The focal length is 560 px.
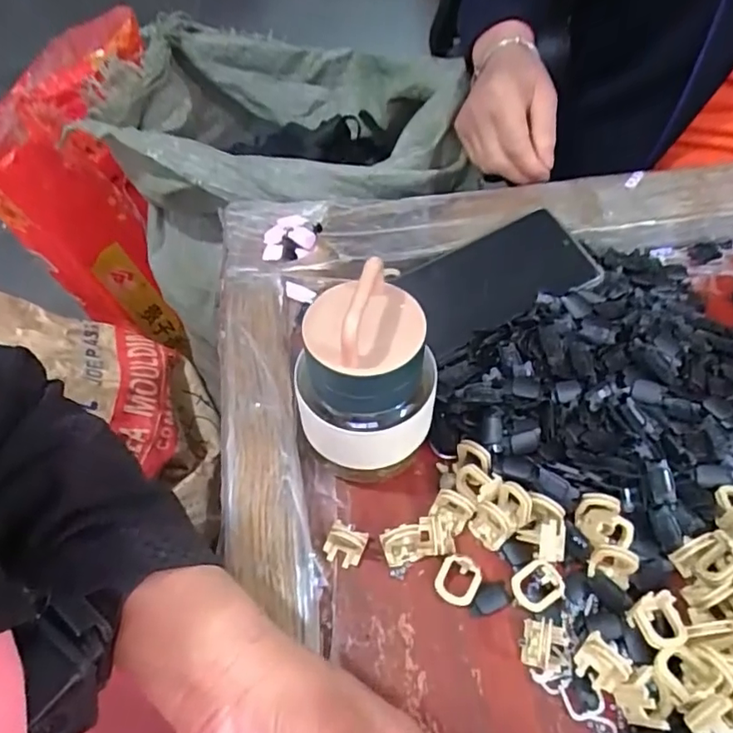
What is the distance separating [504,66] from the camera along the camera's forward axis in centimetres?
45.9

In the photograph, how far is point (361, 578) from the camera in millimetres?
309

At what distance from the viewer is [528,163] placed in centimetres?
45.3

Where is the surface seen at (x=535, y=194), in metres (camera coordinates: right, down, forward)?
(0.134, -0.137, 0.445)

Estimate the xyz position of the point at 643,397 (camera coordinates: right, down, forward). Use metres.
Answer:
(0.167, 0.019, 0.338)

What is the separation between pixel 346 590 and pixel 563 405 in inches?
6.53

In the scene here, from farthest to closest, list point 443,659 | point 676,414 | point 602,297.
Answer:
point 602,297 → point 676,414 → point 443,659

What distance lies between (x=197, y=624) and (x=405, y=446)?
0.458ft

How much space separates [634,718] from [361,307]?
9.01 inches

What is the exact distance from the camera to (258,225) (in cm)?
45.9

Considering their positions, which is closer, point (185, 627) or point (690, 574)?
point (185, 627)

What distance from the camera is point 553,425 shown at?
1.092 ft

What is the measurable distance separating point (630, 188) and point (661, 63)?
20.3cm

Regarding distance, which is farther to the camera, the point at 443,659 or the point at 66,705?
the point at 443,659

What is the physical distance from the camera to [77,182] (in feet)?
2.424

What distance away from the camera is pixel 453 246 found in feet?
1.383

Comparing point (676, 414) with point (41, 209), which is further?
point (41, 209)

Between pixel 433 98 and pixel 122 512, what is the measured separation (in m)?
0.477

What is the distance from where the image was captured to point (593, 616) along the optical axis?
29.2 centimetres

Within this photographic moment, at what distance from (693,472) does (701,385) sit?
5.5 centimetres

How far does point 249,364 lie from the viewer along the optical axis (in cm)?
37.3

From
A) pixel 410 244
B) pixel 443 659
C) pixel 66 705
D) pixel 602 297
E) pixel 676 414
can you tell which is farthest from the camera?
pixel 410 244

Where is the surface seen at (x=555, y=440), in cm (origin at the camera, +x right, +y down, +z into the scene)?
(11.1, 4.3, 32.9)
